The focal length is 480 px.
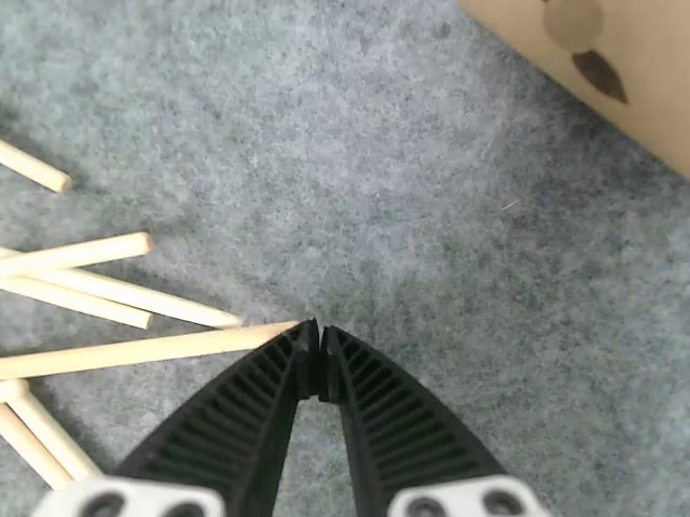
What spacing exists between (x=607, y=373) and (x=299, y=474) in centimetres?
8.8

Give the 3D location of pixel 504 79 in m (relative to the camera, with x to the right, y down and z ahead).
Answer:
(0.043, -0.052, 0.141)

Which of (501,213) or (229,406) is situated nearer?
(229,406)

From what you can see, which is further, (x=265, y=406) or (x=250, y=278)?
(x=250, y=278)

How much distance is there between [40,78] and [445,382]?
0.148 m

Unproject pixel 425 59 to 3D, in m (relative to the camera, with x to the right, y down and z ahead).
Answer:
(0.021, -0.058, 0.143)

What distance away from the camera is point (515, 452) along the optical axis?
0.433 feet

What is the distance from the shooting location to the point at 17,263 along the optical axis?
13.1cm

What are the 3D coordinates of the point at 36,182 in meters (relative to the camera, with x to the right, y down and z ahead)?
(-0.092, -0.022, 0.141)

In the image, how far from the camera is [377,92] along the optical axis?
0.142 m

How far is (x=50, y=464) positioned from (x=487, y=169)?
144 mm

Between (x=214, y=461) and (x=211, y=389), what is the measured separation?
0.019 m

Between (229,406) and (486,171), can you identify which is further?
(486,171)

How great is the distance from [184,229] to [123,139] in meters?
0.033

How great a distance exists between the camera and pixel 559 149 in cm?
13.9

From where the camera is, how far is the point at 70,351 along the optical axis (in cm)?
13.4

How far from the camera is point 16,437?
5.10 inches

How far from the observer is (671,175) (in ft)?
0.450

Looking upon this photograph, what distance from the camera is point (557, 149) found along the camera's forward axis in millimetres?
139

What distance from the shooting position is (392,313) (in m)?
0.135
